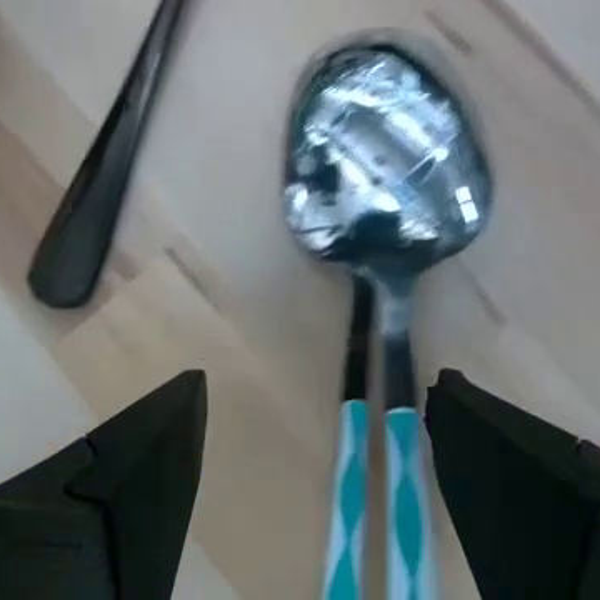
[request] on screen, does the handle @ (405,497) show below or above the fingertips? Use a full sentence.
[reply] The handle @ (405,497) appears below the fingertips in the image.
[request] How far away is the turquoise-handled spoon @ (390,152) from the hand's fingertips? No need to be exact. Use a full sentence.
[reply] From the fingertips, the distance to the turquoise-handled spoon @ (390,152) comes to 5cm.
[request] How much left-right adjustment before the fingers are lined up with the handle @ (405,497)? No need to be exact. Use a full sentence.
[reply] The lateral offset of the handle @ (405,497) from the gripper fingertips is 2cm right.
